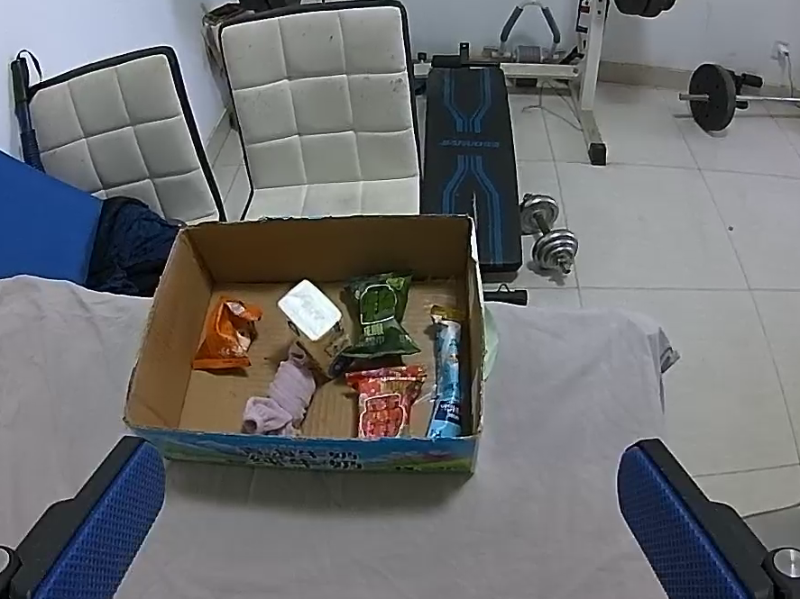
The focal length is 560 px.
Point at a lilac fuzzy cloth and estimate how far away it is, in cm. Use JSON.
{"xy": [286, 394], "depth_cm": 52.6}
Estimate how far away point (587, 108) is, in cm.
195.3
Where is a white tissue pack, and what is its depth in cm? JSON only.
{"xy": [310, 311], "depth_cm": 52.9}
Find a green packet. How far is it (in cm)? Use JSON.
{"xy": [381, 315], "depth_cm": 56.5}
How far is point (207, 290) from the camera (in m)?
0.65
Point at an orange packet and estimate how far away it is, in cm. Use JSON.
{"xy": [225, 336], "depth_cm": 57.4}
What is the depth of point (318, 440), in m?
0.43
